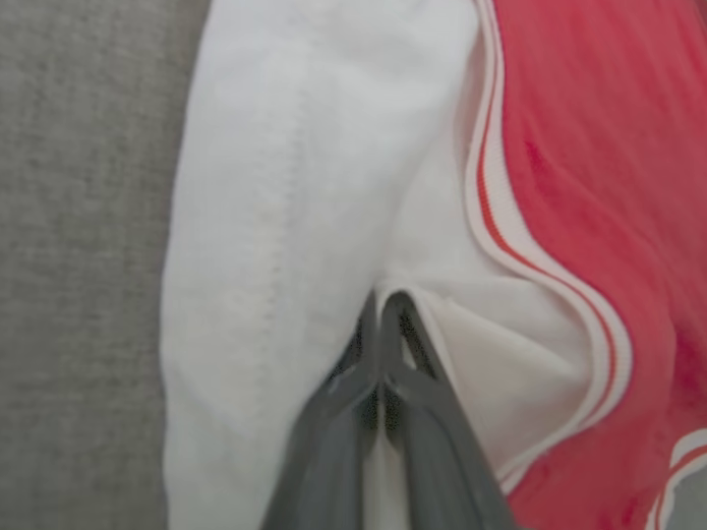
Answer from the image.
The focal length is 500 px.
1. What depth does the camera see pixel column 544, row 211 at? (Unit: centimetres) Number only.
12.9
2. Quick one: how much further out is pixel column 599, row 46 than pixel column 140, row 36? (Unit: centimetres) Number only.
8.8
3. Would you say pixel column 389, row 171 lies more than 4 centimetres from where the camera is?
yes
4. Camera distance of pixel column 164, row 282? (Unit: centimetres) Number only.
8.2
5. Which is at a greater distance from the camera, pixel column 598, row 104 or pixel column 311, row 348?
pixel column 598, row 104
